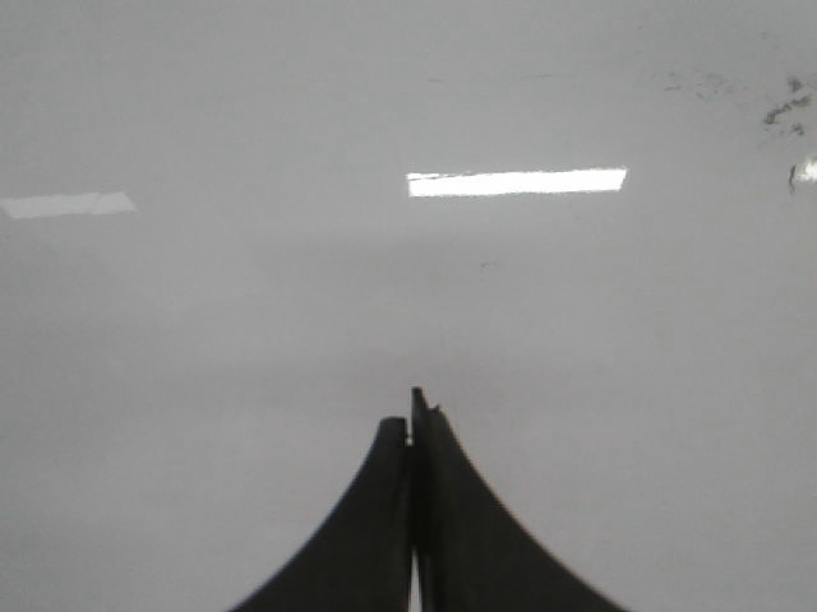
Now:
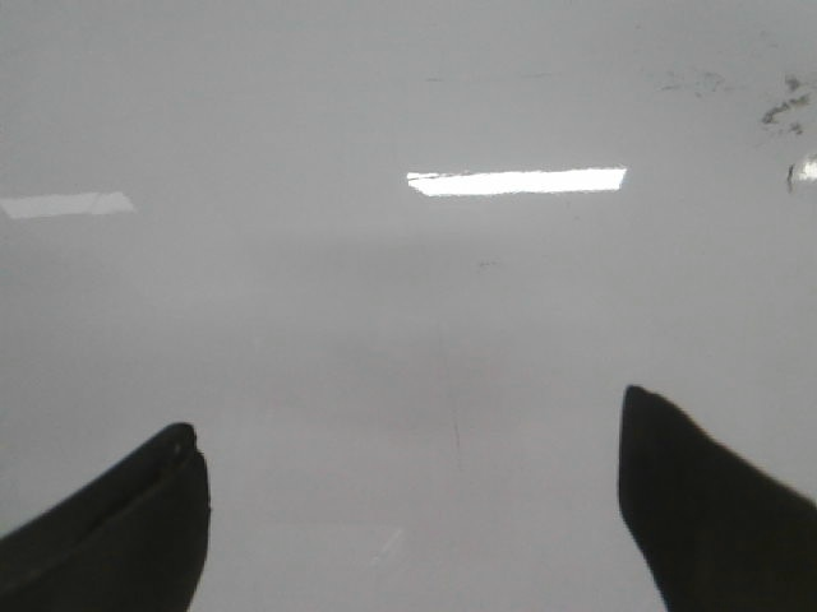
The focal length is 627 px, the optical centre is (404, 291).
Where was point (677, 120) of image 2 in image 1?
[678, 121]
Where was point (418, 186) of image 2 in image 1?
[419, 187]
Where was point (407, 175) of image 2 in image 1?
[408, 175]
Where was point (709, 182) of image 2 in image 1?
[710, 183]
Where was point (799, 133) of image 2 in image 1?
[801, 133]
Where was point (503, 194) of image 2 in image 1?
[505, 195]
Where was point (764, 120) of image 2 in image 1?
[765, 121]
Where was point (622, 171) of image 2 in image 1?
[623, 172]
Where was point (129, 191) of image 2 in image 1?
[129, 192]
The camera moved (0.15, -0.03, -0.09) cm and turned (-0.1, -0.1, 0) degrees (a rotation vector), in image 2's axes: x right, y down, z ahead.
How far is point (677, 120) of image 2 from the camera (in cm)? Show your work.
Same point in image 1: (678, 121)
Lens distortion: small
Corrected for the turn = (678, 121) rotated by (0.1, 0.1, 0) degrees = (679, 120)
Parallax in x = 679 - 677 = 2 px, too small to triangulate
Estimated depth ≈ 32.9 cm
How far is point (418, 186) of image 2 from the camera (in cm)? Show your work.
Same point in image 1: (419, 187)
Lens distortion: small
Corrected for the turn = (419, 187) rotated by (0.1, 0.1, 0) degrees = (420, 186)
Parallax in x = 420 - 418 = 2 px, too small to triangulate
Estimated depth ≈ 34.5 cm
